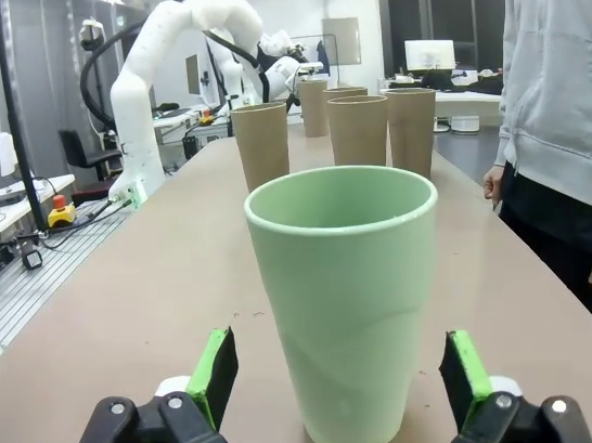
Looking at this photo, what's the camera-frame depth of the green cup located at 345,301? roughly 13.8 centimetres
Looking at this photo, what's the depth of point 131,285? roughly 44.9 centimetres
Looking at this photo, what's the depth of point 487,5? roughly 493.3 centimetres
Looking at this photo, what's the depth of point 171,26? roughly 101.6 centimetres
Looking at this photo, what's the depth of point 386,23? roughly 524.5 centimetres
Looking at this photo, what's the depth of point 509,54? roughly 72.5 centimetres
